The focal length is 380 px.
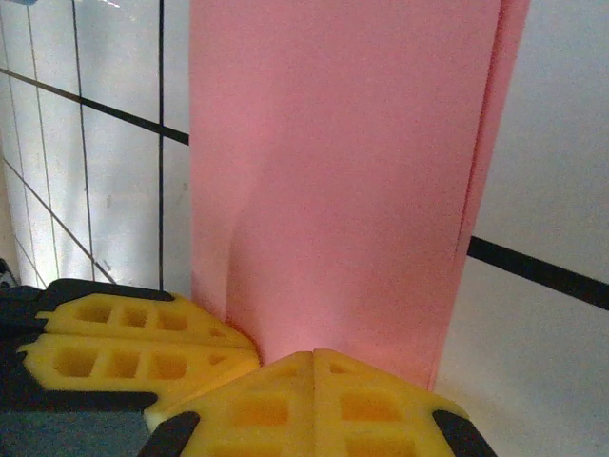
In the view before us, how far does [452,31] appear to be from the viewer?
0.217ft

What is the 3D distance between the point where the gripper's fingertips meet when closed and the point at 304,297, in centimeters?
2.0

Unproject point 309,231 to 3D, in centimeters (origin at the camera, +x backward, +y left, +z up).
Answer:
(-9.9, -0.1, 0.0)

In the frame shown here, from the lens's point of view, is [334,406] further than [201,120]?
No

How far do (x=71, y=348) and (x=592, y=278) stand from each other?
0.121 m

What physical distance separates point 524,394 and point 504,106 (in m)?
0.052

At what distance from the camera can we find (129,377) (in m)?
0.107

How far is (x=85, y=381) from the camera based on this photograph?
95mm

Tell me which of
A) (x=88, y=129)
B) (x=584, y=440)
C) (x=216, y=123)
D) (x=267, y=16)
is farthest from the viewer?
(x=88, y=129)

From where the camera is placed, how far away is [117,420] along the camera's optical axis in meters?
0.090

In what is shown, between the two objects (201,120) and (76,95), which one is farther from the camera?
(76,95)

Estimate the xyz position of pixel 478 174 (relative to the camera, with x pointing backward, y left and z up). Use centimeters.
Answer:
(-6.7, -3.1, 1.0)

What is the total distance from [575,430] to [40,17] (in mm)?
329

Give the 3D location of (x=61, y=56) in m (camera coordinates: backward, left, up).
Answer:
(-0.225, 0.147, 0.106)

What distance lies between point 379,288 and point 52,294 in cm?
10.5

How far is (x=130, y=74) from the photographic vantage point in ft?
0.529

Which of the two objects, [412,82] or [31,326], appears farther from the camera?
[31,326]

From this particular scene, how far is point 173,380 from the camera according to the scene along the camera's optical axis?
103mm

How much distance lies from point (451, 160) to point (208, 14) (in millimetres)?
90

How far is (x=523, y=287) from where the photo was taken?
0.214 feet

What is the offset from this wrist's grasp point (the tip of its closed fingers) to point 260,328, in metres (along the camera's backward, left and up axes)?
(-0.030, 0.016, 0.003)

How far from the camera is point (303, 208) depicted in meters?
0.100

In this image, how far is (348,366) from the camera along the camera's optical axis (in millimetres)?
80

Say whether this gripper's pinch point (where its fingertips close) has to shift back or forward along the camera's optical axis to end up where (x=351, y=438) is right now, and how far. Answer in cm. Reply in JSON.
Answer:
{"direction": "back", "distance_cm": 3.6}

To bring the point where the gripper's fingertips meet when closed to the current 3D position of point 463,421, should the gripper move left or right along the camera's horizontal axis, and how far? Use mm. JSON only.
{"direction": "right", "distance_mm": 23}

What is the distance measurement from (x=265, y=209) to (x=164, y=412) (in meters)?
0.059

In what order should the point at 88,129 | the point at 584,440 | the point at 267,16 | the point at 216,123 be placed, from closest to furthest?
1. the point at 584,440
2. the point at 267,16
3. the point at 216,123
4. the point at 88,129
